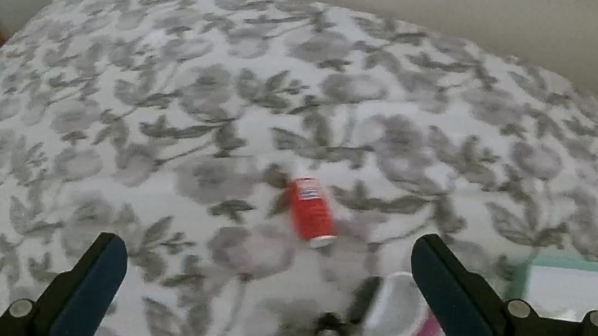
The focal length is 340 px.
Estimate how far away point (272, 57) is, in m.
0.384
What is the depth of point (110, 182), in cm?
30.6
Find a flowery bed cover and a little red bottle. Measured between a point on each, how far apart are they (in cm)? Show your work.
Flowery bed cover: at (213, 103), depth: about 35.2 cm
Little red bottle: at (312, 210), depth: about 25.2 cm
Offset in the image plane: about 12.9 cm
Depth offset = 35.2 - 25.2 = 10.0 cm
Straight-line distance = sqrt(offset in the image plane^2 + depth offset^2) = sqrt(12.9^2 + 10.0^2) = 16.3 cm
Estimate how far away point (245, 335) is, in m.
0.217
